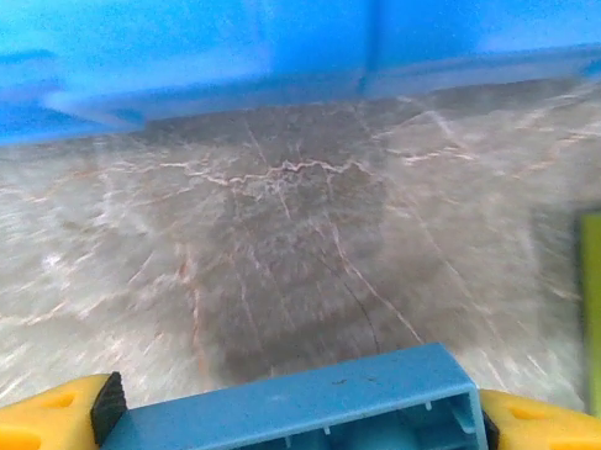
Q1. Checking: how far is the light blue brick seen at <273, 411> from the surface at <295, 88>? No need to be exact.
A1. The distance of the light blue brick seen at <273, 411> from the surface at <295, 88> is about 5cm.

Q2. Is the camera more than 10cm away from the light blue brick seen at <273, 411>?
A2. no

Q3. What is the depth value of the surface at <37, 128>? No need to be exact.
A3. The image puts the surface at <37, 128> at a depth of 9cm.

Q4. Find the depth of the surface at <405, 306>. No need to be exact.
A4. The surface at <405, 306> appears at a camera distance of 12cm.

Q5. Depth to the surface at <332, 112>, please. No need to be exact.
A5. The surface at <332, 112> sits 11cm from the camera.

